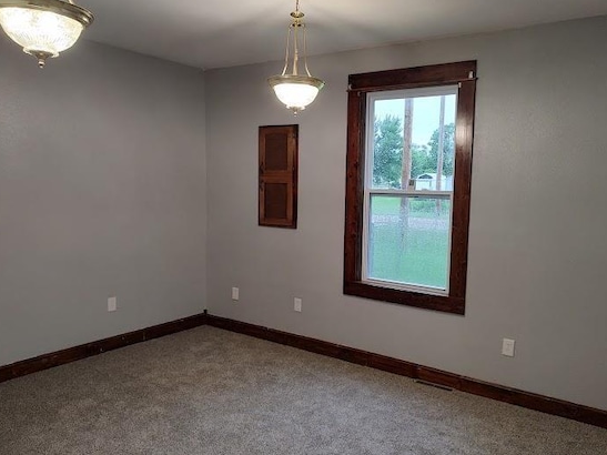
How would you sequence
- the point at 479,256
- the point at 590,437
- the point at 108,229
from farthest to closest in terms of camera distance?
the point at 108,229
the point at 479,256
the point at 590,437

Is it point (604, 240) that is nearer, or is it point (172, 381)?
point (604, 240)

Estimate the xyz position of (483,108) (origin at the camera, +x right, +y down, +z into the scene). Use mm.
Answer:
(1221, -809, 3373)

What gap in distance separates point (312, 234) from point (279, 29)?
1657 millimetres

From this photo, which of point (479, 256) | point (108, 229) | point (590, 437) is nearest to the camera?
point (590, 437)

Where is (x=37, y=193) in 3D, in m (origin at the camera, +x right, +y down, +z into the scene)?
(-1.94, -0.25, 3.72)

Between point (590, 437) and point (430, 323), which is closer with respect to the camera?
point (590, 437)

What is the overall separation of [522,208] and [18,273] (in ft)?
11.6

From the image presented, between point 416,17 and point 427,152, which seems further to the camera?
point 427,152

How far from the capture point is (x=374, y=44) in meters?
3.79

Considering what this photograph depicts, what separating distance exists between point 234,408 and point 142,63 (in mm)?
2976

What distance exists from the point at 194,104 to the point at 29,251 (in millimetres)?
2006

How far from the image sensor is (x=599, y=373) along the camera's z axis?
303 centimetres

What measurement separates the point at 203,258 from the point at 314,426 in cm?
250

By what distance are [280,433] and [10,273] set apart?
223 centimetres

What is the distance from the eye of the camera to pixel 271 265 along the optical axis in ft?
15.0

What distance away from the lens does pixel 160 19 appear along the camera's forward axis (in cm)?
335

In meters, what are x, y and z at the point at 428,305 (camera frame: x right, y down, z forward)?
(0.93, 0.58, 3.68)

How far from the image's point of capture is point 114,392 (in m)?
3.42

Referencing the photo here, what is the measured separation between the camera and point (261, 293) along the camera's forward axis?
467 centimetres

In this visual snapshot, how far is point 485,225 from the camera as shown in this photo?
341 cm

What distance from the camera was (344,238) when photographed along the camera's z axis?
4080mm

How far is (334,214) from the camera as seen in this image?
414 centimetres
